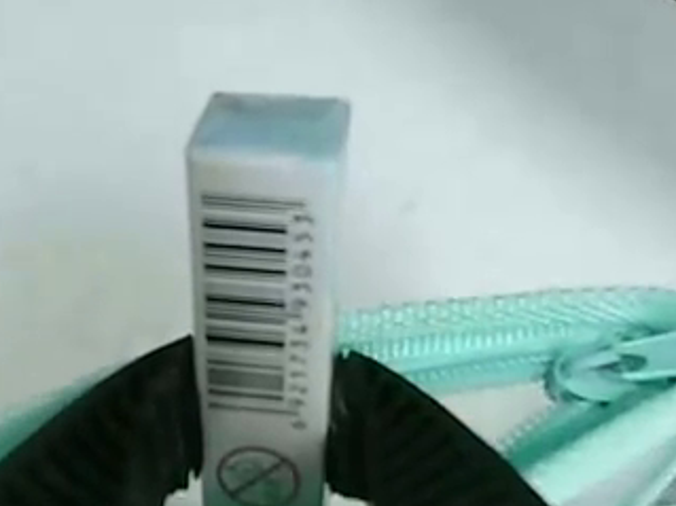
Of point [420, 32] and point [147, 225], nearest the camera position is point [147, 225].
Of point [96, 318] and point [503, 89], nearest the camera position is point [96, 318].
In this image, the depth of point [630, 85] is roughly 43.4 cm.
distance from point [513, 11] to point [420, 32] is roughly 4.8 cm
